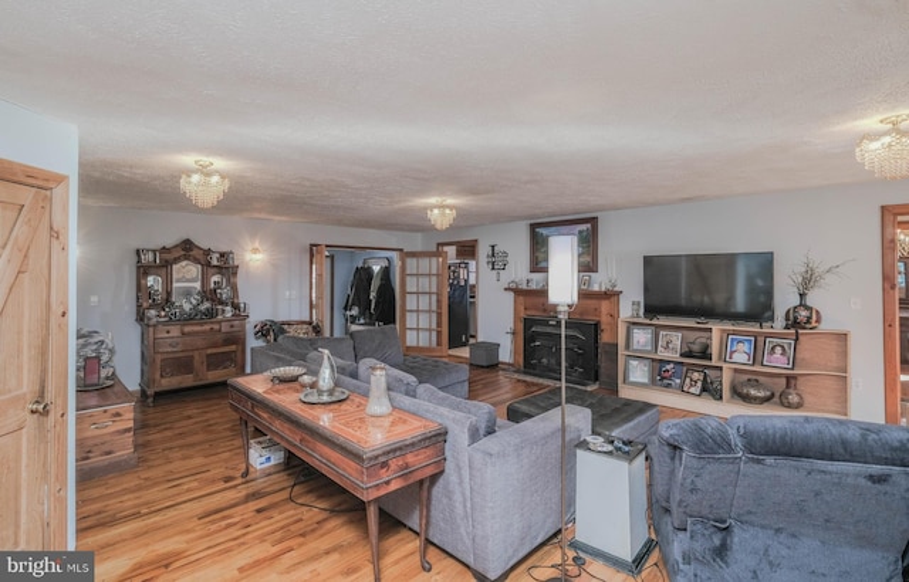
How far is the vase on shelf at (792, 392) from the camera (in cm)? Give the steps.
Edge pixels: (792, 375), (792, 409)
True span ≈ 34.0 cm
Span in the image = 409 − 375 = 34 px
Focal length ≈ 430 px
Depth = focal length × true span / span in the image = 430 × 34.0 / 34 = 430.0 cm
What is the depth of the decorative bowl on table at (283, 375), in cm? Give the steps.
Edge pixels: (265, 374), (306, 371)
True span ≈ 28.7 cm
Span in the image = √((306 − 265)² + (374 − 371)²) = 41 px
Depth = focal length × true span / span in the image = 430 × 28.7 / 41 = 301.0 cm
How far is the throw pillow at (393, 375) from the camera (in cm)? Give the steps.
Edge pixels: (357, 364), (419, 385)
True span ≈ 41.1 cm
Span in the image = √((419 − 357)² + (385 − 364)²) = 65 px
Depth = focal length × true span / span in the image = 430 × 41.1 / 65 = 271.9 cm
